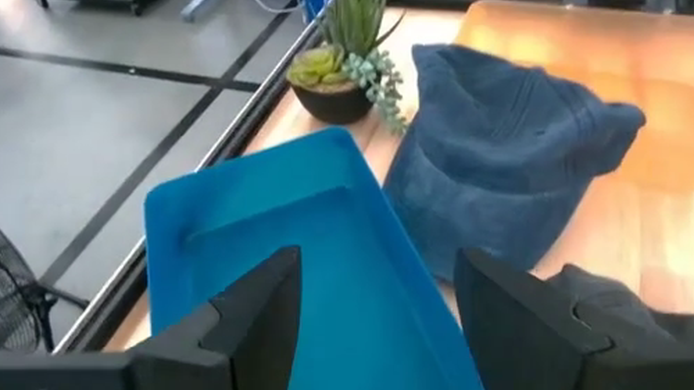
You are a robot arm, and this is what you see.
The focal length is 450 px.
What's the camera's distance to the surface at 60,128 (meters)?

It's about 2.11 meters away.

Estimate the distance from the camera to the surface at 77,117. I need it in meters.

2.15 meters from the camera.

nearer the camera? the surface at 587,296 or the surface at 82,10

Closer: the surface at 587,296

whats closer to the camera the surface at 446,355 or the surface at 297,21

The nearer one is the surface at 446,355.

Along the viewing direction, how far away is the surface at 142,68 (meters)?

Roughly 2.37 meters.

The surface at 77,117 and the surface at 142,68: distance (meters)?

0.43 meters

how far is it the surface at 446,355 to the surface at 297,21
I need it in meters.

roughly 2.48 meters

